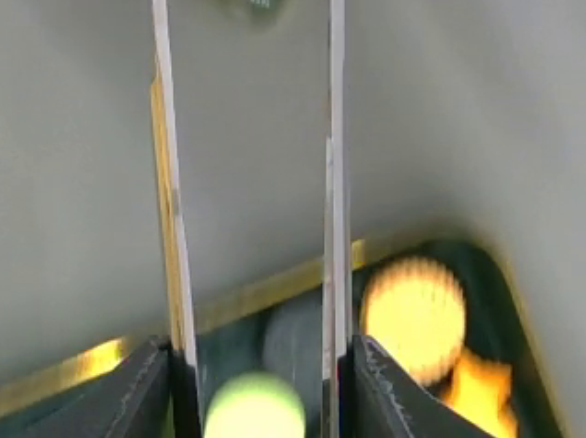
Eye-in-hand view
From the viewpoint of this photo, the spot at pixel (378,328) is 31.7 cm away.
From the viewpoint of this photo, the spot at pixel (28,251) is 30.7 cm away.
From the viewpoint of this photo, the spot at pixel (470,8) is 34.7 cm away.
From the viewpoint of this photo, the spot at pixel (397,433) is 9.3 cm away.
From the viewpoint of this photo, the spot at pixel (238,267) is 32.3 cm away.
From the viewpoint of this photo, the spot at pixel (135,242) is 31.6 cm away.
